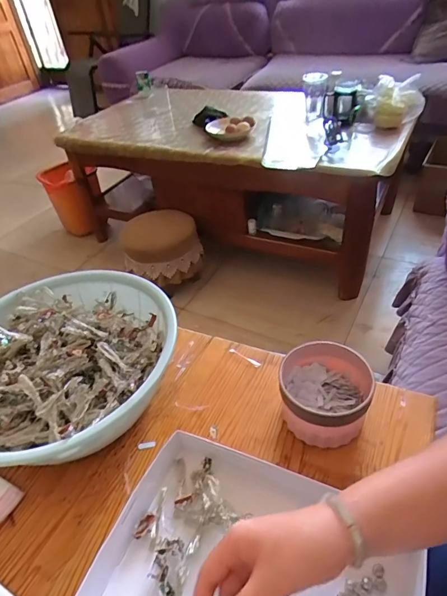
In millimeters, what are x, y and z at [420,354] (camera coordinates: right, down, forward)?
(369, 107, 746)

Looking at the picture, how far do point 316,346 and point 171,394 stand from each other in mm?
226

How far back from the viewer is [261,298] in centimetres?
161.8

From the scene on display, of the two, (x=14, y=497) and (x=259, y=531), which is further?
(x=14, y=497)

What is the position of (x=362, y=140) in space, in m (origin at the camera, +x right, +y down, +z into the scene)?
(0.504, -0.569, 1.439)

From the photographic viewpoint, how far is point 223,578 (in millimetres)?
320

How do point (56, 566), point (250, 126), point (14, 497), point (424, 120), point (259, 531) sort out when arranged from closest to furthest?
point (259, 531), point (56, 566), point (14, 497), point (250, 126), point (424, 120)

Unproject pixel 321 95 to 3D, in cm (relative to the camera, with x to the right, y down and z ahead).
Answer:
(39.6, -82.0, 160.8)

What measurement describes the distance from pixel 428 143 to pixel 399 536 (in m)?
2.403

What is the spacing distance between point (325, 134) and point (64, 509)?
4.397ft

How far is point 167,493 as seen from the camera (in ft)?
1.537

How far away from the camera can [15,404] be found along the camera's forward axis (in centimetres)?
51.7

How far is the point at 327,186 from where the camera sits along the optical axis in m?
1.267

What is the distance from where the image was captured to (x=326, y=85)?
1.617m

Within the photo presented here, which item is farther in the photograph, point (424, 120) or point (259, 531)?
point (424, 120)

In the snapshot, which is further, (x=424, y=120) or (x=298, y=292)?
(x=424, y=120)

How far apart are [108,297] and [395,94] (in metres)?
1.471

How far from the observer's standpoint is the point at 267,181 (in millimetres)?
1309

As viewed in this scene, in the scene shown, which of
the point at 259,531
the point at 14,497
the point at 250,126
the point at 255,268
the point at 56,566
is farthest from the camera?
the point at 255,268

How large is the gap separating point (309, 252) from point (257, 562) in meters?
1.277

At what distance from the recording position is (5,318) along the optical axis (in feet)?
2.072

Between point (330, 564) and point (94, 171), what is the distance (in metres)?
2.042

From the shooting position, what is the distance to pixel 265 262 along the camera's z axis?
159.0 cm
